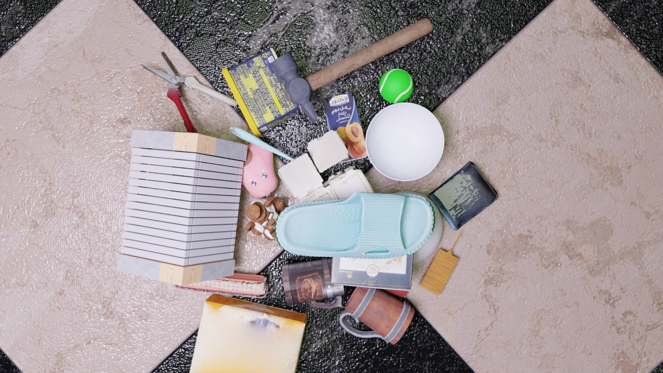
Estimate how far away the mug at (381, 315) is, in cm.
91.0
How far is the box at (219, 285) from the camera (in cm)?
92.0
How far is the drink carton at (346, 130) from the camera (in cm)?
92.3
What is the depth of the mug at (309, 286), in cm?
91.3
